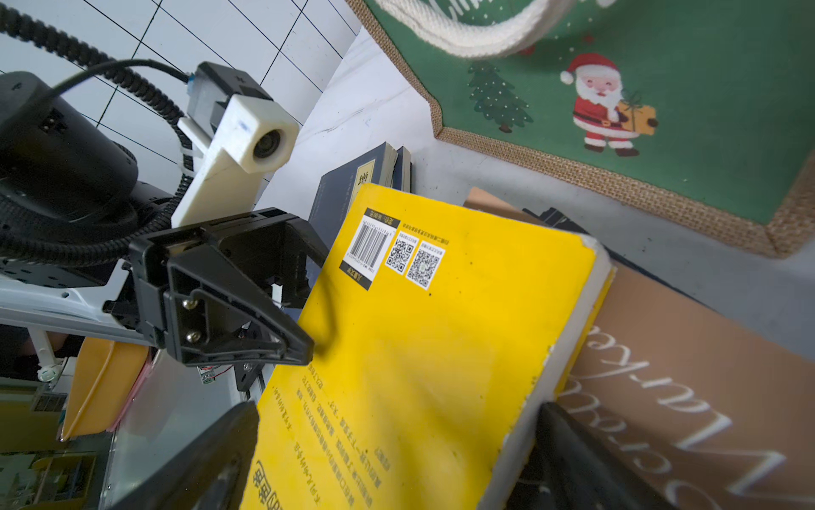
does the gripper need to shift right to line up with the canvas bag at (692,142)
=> yes
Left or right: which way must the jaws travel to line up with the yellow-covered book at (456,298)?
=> Right, as far as I can tell.
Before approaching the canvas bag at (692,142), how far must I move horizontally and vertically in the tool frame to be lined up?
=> The gripper should go 13.2 cm right and 7.3 cm up.
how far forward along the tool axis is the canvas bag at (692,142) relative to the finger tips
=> 7.4 cm.
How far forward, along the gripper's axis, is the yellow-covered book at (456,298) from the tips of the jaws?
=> The yellow-covered book at (456,298): 3.0 cm.
